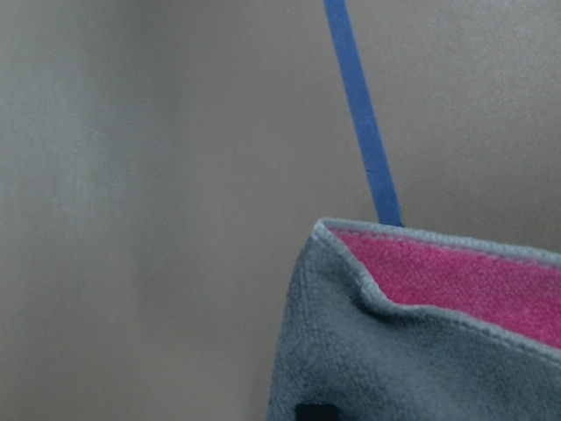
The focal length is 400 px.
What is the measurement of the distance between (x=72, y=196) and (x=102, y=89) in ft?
0.219

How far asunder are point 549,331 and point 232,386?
13.5 cm

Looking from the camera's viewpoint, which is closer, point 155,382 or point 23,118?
point 155,382

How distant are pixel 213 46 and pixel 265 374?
6.76 inches

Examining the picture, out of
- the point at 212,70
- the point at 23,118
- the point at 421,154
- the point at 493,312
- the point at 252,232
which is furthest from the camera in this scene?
the point at 23,118

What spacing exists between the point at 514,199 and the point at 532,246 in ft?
0.064

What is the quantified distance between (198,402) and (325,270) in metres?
0.095

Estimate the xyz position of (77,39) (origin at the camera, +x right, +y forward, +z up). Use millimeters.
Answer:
(-130, 259, 109)

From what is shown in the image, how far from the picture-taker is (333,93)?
0.638 ft

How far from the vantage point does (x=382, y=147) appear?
18.3cm

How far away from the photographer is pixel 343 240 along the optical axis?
0.172 metres

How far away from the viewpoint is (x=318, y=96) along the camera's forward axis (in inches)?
7.75

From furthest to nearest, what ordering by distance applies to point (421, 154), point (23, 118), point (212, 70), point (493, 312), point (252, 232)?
point (23, 118)
point (212, 70)
point (252, 232)
point (421, 154)
point (493, 312)

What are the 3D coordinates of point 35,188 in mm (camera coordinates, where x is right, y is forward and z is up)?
(-154, 254, 13)

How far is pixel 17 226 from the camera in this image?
25.5 centimetres

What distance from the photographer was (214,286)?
0.203 metres

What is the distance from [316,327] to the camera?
15.9cm

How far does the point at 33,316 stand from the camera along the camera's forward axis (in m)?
0.241

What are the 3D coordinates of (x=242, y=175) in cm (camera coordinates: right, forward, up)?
(-1.9, 20.6, 1.7)

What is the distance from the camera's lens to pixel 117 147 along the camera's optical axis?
0.774 ft

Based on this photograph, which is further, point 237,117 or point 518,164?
point 237,117

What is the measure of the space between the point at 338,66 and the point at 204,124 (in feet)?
0.249

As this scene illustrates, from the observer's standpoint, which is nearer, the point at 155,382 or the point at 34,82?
the point at 155,382
